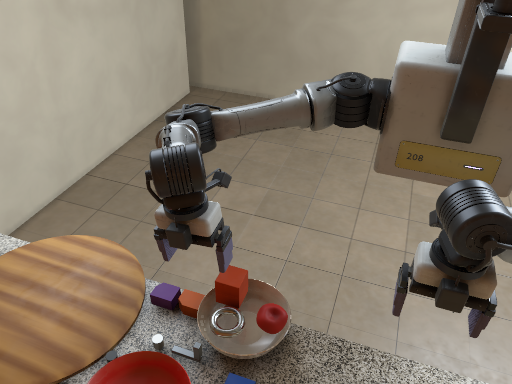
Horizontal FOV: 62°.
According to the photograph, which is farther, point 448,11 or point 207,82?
point 207,82

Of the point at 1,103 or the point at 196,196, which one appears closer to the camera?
the point at 196,196

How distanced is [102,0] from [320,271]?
2147 millimetres

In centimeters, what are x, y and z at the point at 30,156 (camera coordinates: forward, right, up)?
(240.2, -128.4, 20.2)

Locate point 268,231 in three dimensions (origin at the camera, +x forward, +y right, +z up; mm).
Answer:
(2447, 72, -229)

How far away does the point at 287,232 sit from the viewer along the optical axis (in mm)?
2443

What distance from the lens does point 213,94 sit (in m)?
4.049

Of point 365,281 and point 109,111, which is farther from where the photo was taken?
point 109,111

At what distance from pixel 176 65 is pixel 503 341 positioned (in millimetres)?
3140

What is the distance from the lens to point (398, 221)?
254.5 cm

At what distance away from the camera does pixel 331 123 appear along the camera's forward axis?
98.4 cm

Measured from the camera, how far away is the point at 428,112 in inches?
35.15

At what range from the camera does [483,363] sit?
70.35 inches

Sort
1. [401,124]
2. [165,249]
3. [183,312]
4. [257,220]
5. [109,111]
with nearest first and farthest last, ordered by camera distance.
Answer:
[165,249] < [183,312] < [401,124] < [257,220] < [109,111]

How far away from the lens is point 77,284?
0.900 metres

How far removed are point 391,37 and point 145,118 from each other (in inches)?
81.51

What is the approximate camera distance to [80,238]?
3.357ft

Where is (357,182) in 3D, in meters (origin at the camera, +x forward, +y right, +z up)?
(2.877, 0.692, 0.065)

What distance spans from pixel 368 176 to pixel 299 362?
2.307 m

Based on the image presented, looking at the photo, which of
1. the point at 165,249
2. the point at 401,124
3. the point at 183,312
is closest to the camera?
the point at 165,249

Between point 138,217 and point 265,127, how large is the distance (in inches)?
69.79

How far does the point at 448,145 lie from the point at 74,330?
0.856m

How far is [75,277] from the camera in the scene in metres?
0.916
